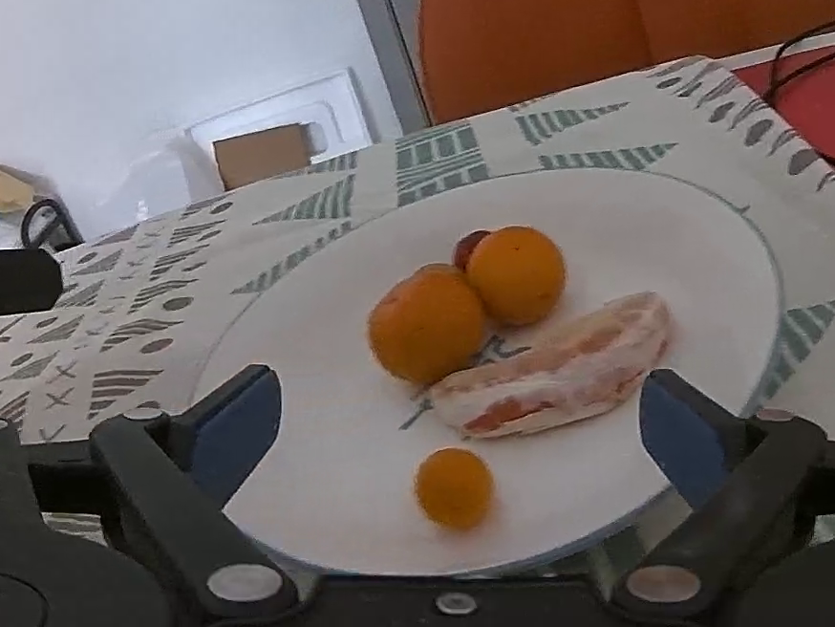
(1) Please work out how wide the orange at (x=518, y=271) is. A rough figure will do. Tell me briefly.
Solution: Approximately 3 cm.
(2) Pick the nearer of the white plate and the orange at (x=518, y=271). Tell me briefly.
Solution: Going with the white plate.
